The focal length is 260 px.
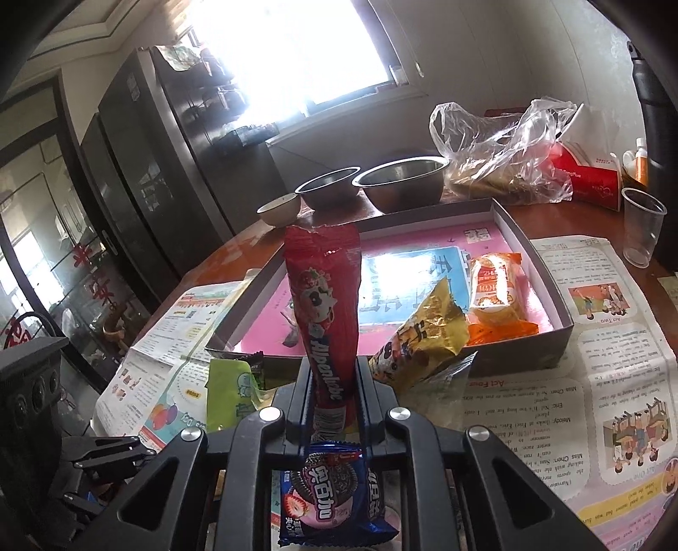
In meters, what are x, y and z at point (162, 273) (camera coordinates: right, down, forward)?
(-1.011, -0.135, 1.268)

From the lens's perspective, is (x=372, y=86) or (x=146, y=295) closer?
(x=372, y=86)

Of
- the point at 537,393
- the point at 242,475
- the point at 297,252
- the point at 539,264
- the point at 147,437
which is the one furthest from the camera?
the point at 147,437

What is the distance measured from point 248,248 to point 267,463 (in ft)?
1.864

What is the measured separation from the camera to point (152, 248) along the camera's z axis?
114.9 cm

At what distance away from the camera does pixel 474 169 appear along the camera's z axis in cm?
32.0

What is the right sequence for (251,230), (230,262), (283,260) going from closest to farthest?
(283,260) → (230,262) → (251,230)

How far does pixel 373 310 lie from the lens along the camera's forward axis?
0.235 m

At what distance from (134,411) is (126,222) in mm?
1350

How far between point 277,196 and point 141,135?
2.671 feet

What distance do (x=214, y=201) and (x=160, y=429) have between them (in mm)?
954

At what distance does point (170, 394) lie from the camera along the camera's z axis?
24.9cm

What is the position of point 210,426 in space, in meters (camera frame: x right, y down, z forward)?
(-0.082, 0.085, 0.141)

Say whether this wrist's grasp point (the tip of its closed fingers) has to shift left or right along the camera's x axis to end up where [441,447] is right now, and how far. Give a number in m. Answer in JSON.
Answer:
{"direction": "right", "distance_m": 0.031}

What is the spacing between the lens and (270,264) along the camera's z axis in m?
0.343

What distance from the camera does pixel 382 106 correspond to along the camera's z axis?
1.031 meters

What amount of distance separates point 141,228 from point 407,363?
147.7cm

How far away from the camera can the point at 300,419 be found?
3.10 inches

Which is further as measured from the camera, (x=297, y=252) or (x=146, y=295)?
(x=146, y=295)

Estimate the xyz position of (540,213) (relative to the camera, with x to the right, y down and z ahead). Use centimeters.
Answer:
(29.4, -12.0, 27.6)

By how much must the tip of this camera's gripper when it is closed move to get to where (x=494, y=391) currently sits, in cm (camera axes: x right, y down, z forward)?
(10.3, 2.6, 1.2)

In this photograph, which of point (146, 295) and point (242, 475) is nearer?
point (242, 475)

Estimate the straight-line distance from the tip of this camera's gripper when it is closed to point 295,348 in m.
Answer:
0.109

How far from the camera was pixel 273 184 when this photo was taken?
131.0 centimetres

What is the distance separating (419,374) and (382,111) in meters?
1.355

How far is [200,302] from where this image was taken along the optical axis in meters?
0.433

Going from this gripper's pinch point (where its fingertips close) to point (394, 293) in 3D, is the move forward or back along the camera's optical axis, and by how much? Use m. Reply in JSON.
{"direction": "forward", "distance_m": 0.114}
